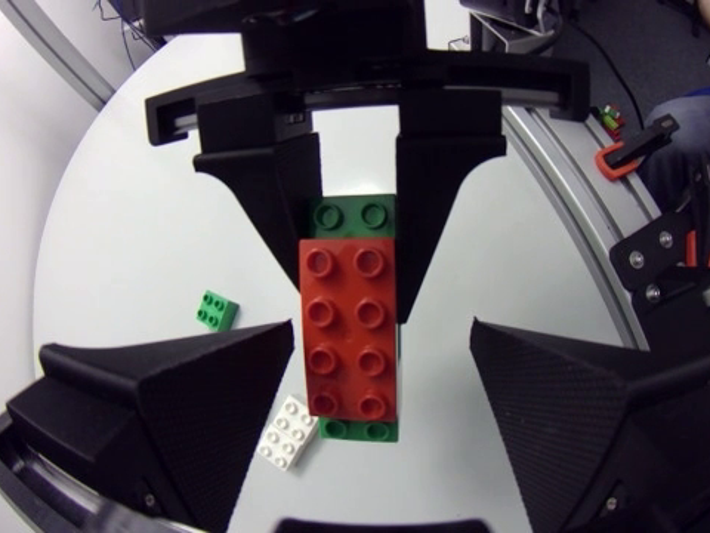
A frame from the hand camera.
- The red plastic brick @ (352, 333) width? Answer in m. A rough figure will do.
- about 0.03m
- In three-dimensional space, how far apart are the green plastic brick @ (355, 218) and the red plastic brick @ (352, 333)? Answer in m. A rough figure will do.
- about 0.04m
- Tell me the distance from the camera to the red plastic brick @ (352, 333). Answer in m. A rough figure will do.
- about 0.10m
